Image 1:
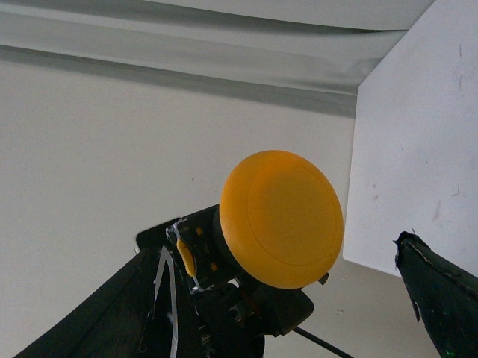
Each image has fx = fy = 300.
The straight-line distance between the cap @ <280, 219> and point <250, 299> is 126mm.
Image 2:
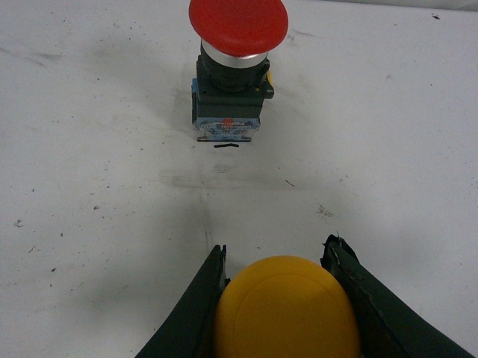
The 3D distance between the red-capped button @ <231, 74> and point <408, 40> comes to 191mm.
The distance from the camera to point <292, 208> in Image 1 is 75mm.
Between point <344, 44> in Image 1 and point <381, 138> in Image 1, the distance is 217mm.
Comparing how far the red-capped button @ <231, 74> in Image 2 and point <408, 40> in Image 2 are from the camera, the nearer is the red-capped button @ <231, 74> in Image 2.
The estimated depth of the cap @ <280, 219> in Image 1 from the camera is 74mm.
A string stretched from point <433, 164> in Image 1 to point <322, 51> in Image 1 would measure 348mm.
